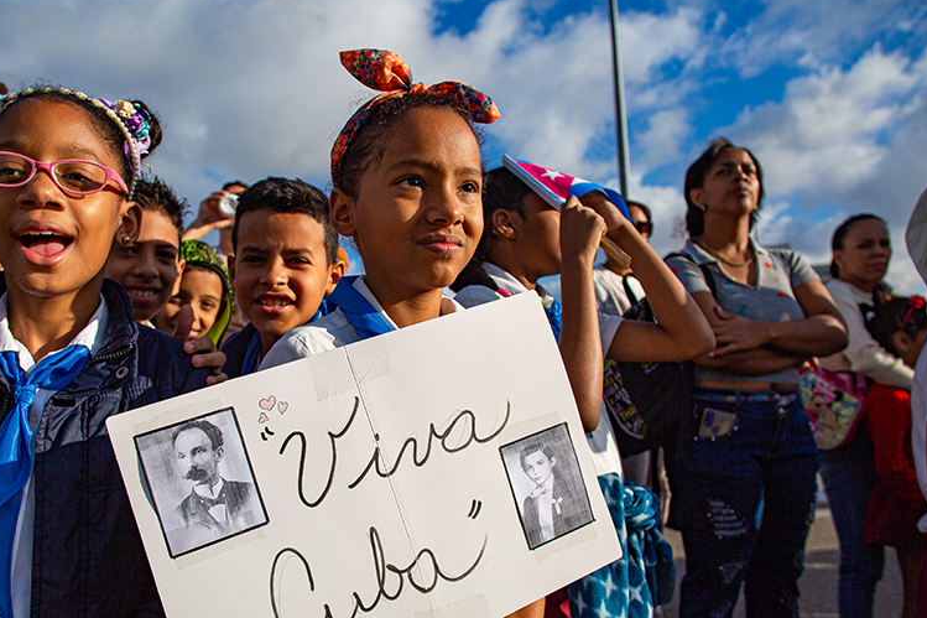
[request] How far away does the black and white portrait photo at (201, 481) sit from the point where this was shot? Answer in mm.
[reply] 536 mm
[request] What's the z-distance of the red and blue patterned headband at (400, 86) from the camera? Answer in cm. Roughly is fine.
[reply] 75 cm
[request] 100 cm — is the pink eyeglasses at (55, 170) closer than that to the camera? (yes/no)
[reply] yes
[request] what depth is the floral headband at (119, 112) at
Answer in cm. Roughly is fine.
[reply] 71 cm
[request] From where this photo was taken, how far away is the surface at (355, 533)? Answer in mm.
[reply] 560 mm
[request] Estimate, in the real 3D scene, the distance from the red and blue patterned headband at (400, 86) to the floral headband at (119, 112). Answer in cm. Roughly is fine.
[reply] 27 cm
